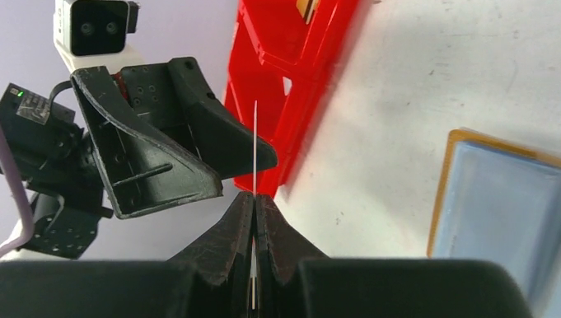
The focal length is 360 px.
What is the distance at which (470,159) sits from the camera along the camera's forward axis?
0.233 m

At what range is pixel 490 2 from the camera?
227 mm

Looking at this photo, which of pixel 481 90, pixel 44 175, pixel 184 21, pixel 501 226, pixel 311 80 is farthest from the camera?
pixel 184 21

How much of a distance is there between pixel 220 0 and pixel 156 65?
0.483m

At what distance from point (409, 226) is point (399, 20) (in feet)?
0.576

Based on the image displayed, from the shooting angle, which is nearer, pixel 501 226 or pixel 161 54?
pixel 501 226

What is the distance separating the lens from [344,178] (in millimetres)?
409

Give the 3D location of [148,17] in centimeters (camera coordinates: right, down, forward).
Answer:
(-24.9, -26.7, 65.6)

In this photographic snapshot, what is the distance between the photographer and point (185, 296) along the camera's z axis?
3.2 centimetres

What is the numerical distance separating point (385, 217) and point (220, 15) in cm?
53.8

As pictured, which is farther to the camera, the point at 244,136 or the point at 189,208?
the point at 189,208

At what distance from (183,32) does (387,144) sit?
512mm

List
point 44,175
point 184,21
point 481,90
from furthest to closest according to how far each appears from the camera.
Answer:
point 184,21 → point 44,175 → point 481,90

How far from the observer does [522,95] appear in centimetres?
21.2

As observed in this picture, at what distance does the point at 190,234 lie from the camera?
0.826 metres

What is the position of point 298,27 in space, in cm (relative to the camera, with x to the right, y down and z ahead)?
(2.2, -16.5, 44.9)

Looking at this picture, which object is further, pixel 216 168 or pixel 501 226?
pixel 216 168

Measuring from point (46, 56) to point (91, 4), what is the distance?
0.493m

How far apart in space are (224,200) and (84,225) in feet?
1.661

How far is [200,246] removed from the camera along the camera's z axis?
0.086 meters

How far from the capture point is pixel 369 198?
0.364 m

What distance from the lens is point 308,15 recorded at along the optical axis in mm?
450

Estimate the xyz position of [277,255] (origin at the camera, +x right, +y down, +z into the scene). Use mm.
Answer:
(-1, 22, 80)
